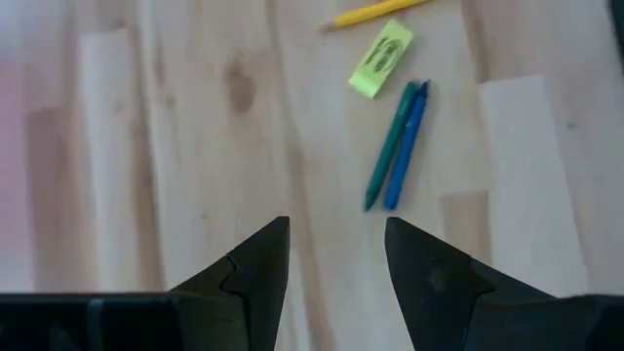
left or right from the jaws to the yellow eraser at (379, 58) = Right.
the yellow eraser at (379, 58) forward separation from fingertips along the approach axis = 123 mm.
